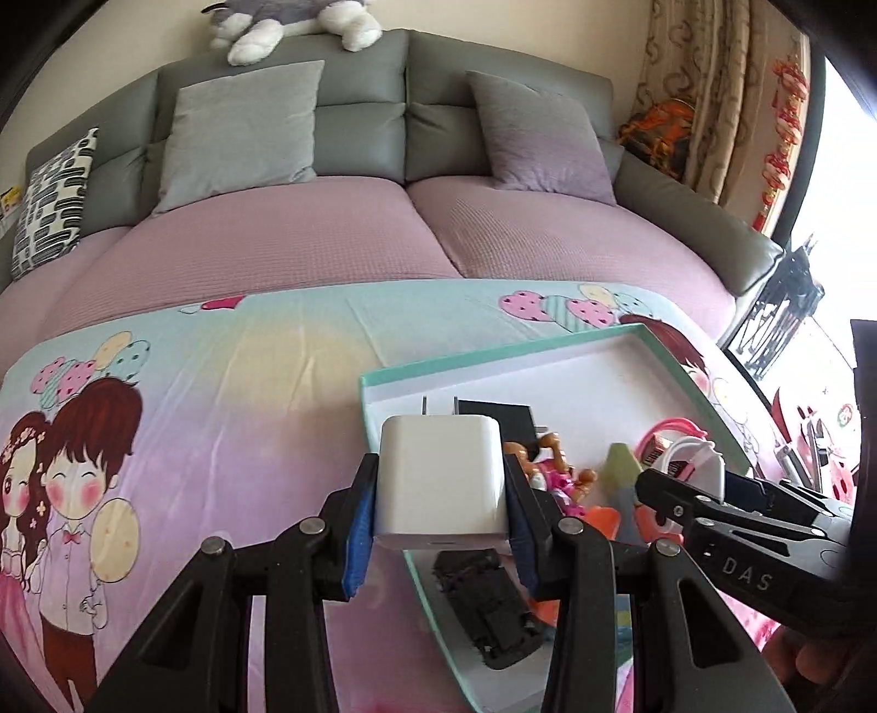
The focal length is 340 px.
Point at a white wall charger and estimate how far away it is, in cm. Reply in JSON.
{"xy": [439, 466], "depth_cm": 10.2}
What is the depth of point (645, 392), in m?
0.282
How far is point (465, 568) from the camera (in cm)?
15.1
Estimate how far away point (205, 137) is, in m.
0.476
